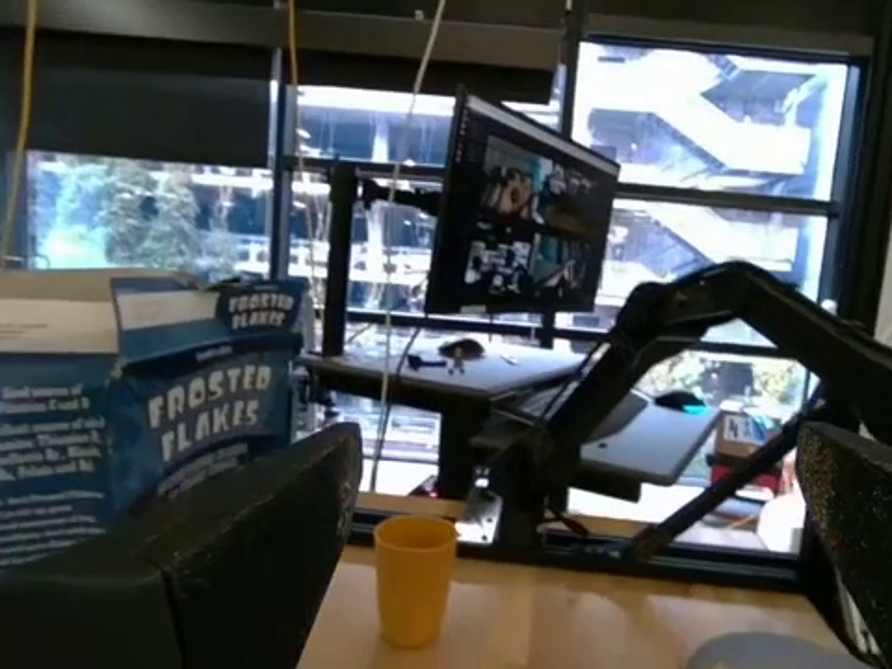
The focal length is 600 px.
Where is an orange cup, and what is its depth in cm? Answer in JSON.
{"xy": [413, 537], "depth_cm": 59.4}
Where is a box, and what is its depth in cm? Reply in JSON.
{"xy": [132, 361], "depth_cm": 31.9}
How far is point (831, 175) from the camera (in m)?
3.279
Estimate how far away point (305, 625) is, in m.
0.088
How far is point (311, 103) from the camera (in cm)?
309.9
